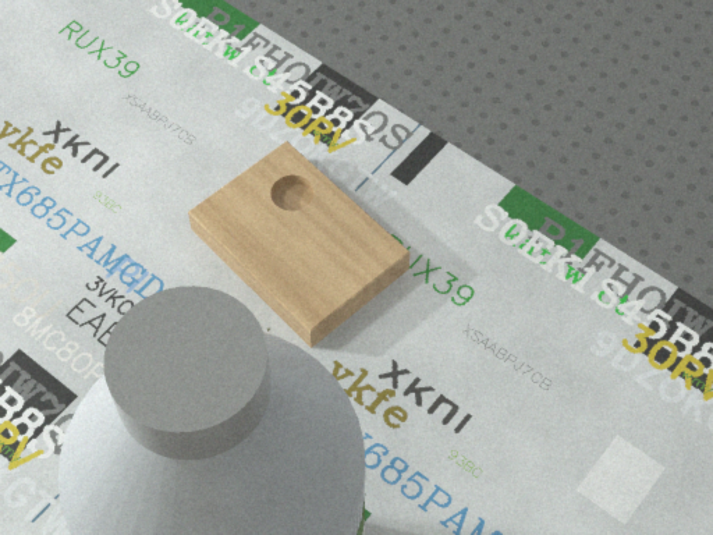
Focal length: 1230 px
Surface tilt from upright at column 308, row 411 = 32 deg
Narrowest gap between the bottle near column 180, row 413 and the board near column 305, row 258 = 5.5 cm
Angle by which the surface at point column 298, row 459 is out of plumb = 32 deg
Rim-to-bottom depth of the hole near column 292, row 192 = 0.5 cm
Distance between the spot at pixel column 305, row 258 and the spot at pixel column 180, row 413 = 20.0 cm
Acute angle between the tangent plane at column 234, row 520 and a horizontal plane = 58 deg
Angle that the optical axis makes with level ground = 59 deg
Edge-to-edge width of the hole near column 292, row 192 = 1.5 cm
